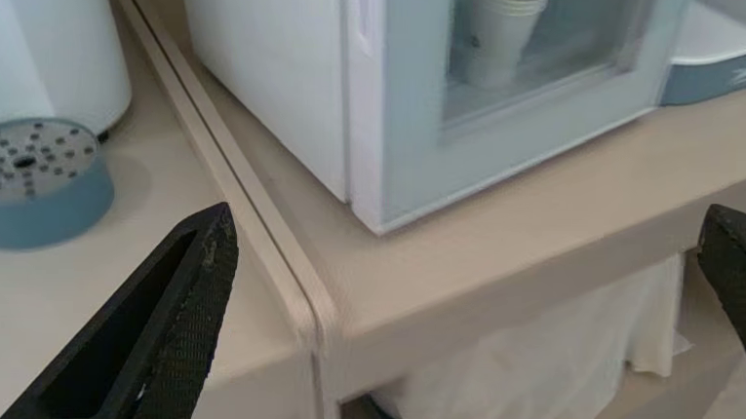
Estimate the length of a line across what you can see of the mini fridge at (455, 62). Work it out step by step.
True size ≈ 49.0 cm
Edge pixels: (204, 62), (668, 62)
Apparent size = 668 - 204 = 464 px
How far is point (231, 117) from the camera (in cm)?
66.0
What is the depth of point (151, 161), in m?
0.602
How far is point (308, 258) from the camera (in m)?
0.525
